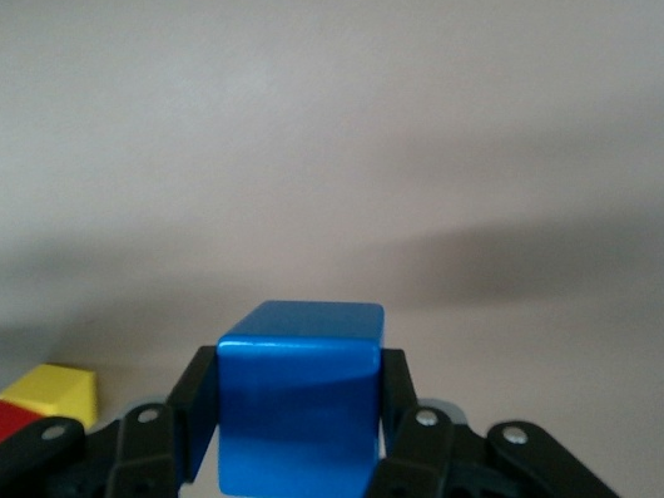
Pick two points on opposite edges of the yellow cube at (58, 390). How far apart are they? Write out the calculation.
True size ≈ 6.3 cm
Opposite edges: (19, 378), (97, 402)
Size in the image = √((97 − 19)² + (402 − 378)²) = 82 px
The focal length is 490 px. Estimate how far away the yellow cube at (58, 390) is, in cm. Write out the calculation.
Distance from the camera = focal length × true size / size in the image = 490 × 6.3 / 82 = 37.6 cm
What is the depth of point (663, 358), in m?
0.334
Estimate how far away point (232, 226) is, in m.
0.363
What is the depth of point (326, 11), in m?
0.323
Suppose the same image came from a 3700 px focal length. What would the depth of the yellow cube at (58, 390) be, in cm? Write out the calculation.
Distance from the camera = focal length × true size / size in the image = 3700 × 6.3 / 82 = 284.3 cm
